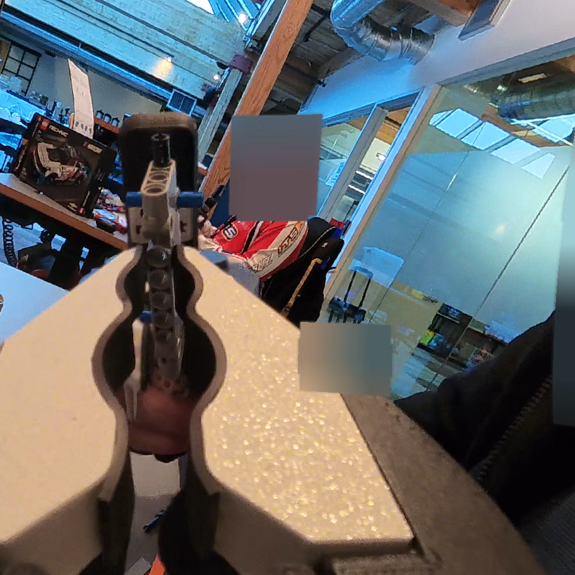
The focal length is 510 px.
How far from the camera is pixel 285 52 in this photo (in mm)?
4115

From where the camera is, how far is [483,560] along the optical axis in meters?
0.07

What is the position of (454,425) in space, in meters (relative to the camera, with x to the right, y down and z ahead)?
(0.127, 0.115, 0.461)

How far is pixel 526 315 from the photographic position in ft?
8.93

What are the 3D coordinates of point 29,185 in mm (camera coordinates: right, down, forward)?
(-995, -391, 1780)

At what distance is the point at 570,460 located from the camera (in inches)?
13.79

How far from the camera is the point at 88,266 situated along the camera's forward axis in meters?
2.56

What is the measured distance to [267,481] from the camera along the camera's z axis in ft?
0.23

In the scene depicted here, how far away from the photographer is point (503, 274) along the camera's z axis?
2.94m

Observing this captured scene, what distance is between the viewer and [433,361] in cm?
453.1

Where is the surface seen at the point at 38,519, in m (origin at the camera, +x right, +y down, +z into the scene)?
(-0.032, 0.030, 0.058)

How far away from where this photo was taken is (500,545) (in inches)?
2.76
